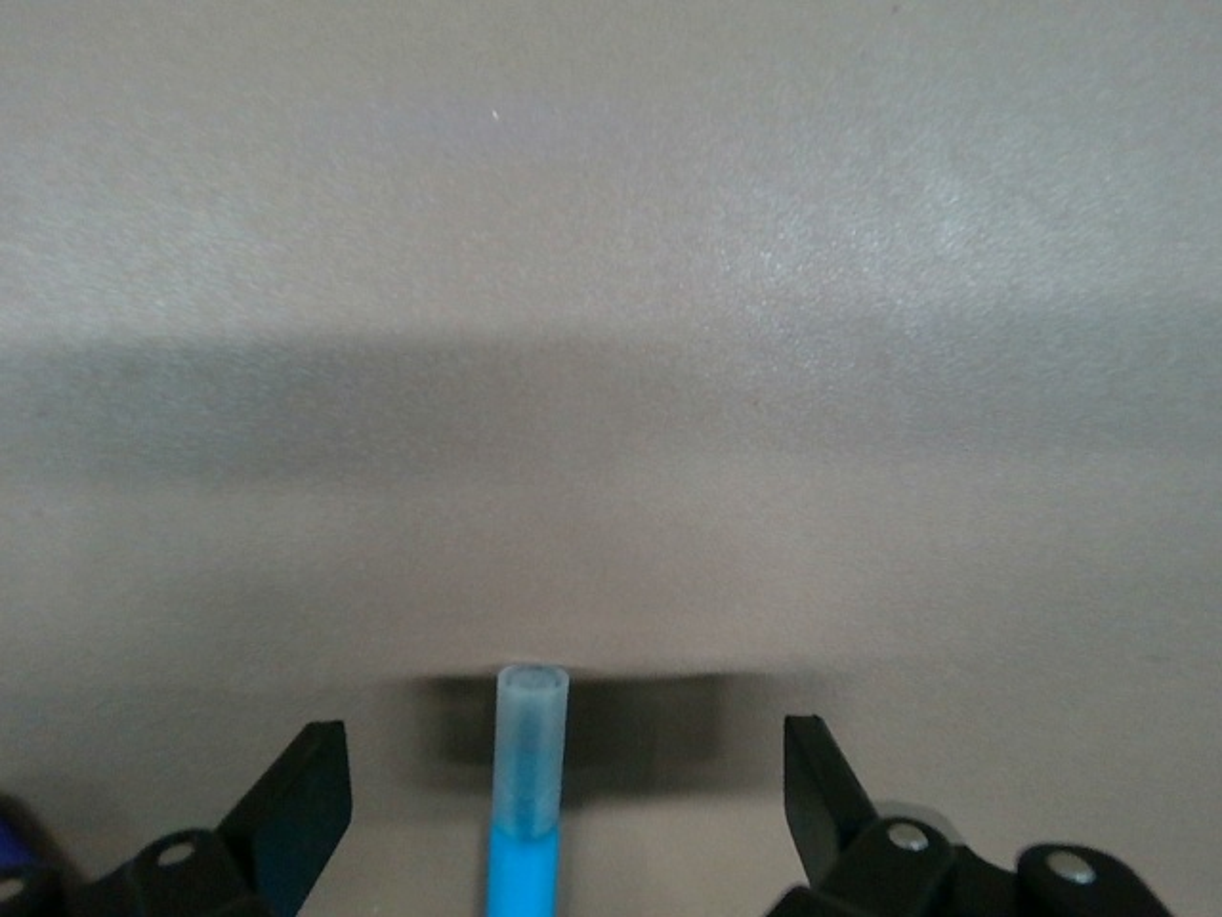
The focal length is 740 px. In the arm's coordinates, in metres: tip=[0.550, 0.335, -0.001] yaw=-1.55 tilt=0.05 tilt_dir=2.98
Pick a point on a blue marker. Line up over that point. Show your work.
Blue marker: pixel (531, 692)
Spot straight below the gripper: (566, 730)
Gap right in the image: about -0.007 m
Gap up in the image: about 0.010 m
Image right, in the arm's axes = (cos(yaw), sin(yaw)) = (cos(-1.55), sin(-1.55)) = (0.021, -1.000)
Image up, in the arm's axes = (-sin(yaw), cos(yaw)) = (1.000, 0.021)
Move = gap right * image right + gap up * image up = -0.007 * (0.021, -1.000) + 0.010 * (1.000, 0.021) = (0.010, 0.007) m
Goal = tip + move = (0.550, 0.335) + (0.010, 0.007) = (0.560, 0.342) m
Distance to move = sqrt(0.010^2 + 0.007^2) = 0.012 m
Lined up before the move (within 0.02 m)? 0.012 < 0.02, so yes
